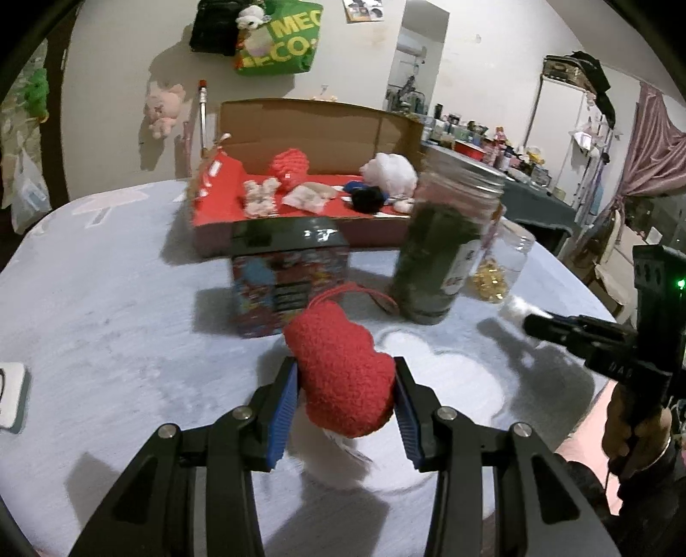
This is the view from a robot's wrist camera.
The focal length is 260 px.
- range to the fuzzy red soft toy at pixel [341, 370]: 10.2 cm
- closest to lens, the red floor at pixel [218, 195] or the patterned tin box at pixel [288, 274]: The patterned tin box
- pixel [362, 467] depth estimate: 11.4 cm
